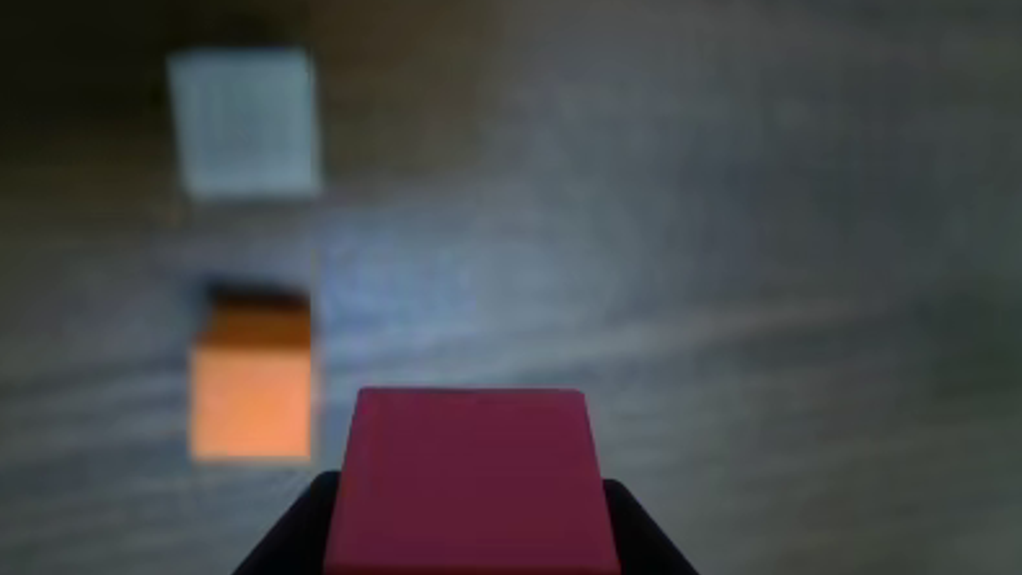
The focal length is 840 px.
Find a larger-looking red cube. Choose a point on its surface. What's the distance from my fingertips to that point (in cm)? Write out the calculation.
Where the fingertips would meet: pixel (459, 530), depth ~ 9.6 cm
Larger-looking red cube: pixel (472, 565), depth ~ 7.3 cm
Ahead = object depth - fingertip depth = 7.3 - 9.6 = -2.3 cm
Right of the fingertips ~ 0.1 cm
Down from the fingertips ~ -0.6 cm
Distance = sqrt(ahead**2 + right**2 + down**2) = sqrt((-2.3)**2 + 0.1**2 + (-0.6)**2) = 2.4 cm
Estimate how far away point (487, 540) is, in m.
0.075
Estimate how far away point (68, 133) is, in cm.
18.3
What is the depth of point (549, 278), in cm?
21.1
